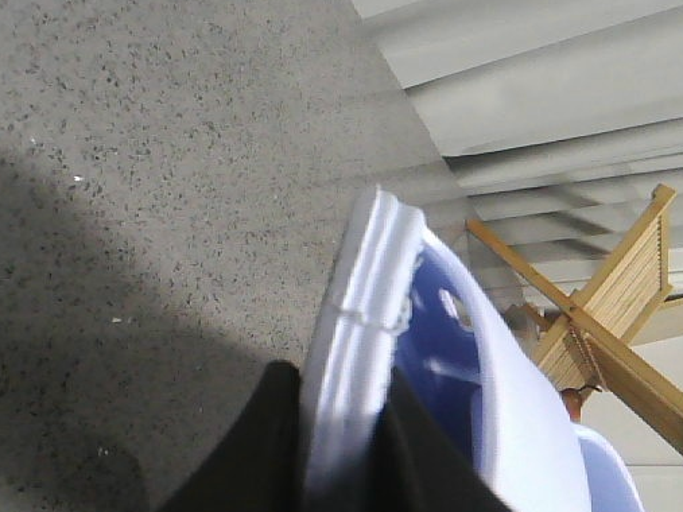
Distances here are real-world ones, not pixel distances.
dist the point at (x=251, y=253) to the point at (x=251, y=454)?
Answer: 31.9 centimetres
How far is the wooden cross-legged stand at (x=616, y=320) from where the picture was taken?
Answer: 111.9 centimetres
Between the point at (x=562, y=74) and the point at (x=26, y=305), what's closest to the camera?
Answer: The point at (x=26, y=305)
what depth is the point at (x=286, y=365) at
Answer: 11.3 centimetres
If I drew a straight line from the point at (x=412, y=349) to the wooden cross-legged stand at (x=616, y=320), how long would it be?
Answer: 106.1 centimetres
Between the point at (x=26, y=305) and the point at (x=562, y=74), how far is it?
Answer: 65.4 centimetres
